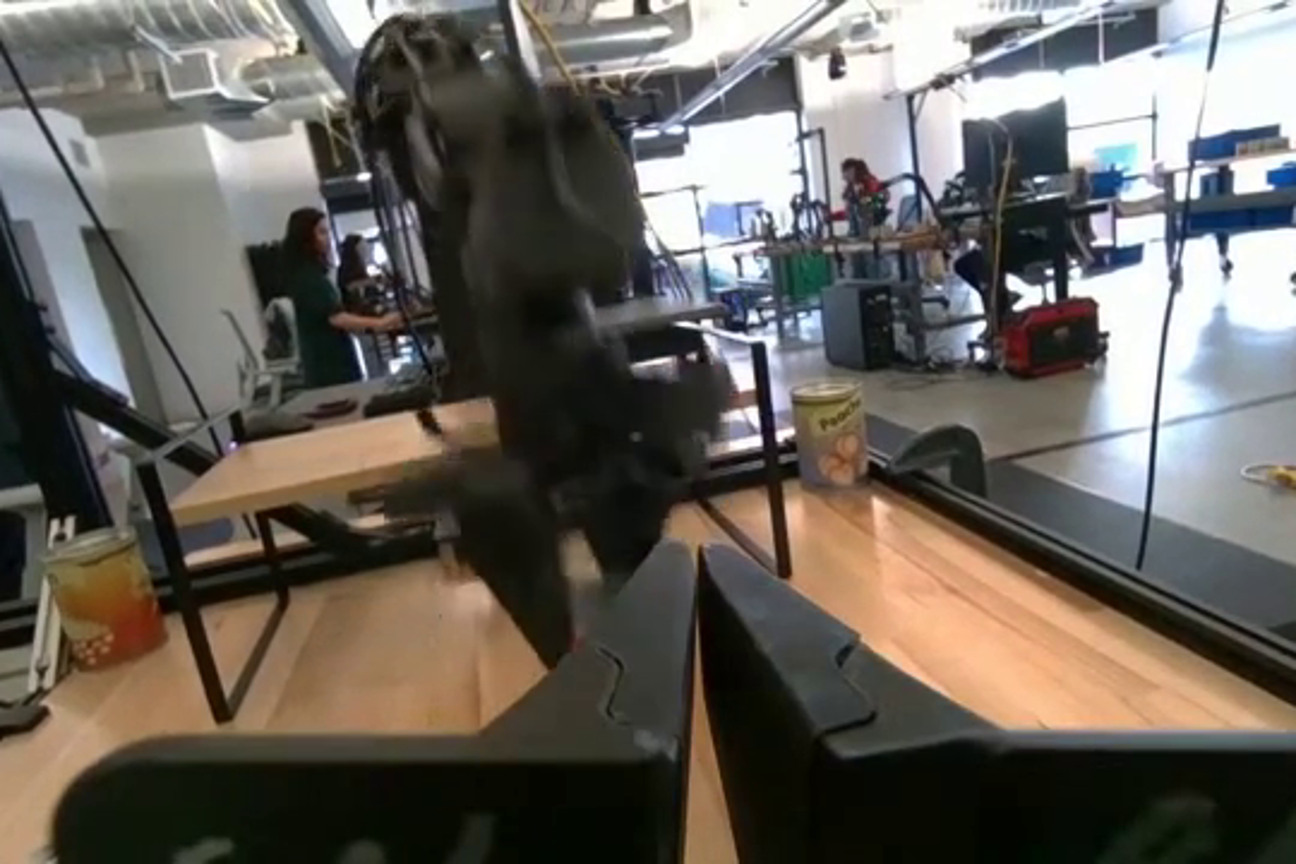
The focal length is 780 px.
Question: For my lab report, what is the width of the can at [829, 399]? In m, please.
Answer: 0.063 metres

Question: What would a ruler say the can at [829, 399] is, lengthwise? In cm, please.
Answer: 10.0 centimetres

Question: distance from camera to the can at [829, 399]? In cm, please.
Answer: 71.9 centimetres

